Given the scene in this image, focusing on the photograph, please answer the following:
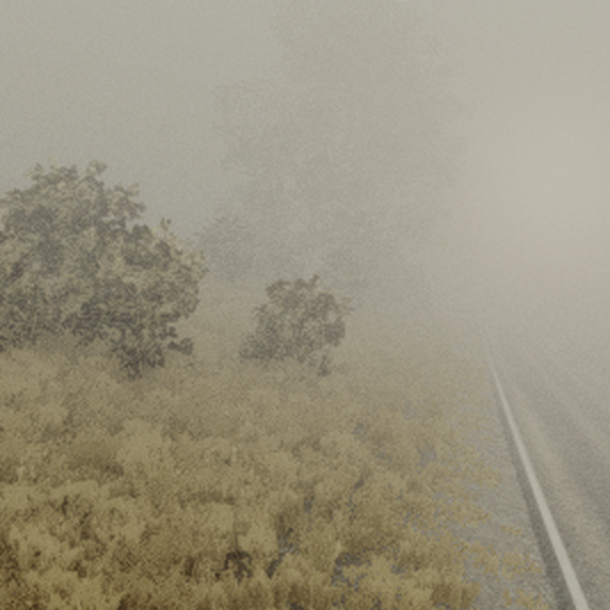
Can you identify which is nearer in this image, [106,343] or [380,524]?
[380,524]

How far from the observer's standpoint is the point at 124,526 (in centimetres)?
773

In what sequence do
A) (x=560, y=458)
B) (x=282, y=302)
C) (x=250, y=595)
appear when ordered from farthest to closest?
(x=282, y=302), (x=560, y=458), (x=250, y=595)

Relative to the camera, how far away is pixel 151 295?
48.0 ft

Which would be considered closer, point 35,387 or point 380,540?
point 380,540

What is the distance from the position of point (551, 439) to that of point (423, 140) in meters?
28.4

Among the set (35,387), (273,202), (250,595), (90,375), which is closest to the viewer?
(250,595)

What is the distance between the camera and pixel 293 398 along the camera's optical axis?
1540cm

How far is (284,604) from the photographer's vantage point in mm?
7357

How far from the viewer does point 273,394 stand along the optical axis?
1434 centimetres

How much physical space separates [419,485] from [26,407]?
5.83 m

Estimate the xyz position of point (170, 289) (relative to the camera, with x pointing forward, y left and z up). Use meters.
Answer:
(14.61, 2.38, 0.32)

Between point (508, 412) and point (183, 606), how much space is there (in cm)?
1593

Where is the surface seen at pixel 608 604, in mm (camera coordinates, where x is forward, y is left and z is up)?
(8788, -3854, -3781)

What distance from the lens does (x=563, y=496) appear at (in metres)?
13.2

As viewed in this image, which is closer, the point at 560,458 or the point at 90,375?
the point at 90,375

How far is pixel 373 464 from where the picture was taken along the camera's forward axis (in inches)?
462

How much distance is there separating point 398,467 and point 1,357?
262 inches

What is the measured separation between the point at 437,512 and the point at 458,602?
315 cm

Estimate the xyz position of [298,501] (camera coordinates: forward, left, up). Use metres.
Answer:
(9.56, -0.01, -2.49)

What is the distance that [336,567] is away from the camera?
28.1 ft
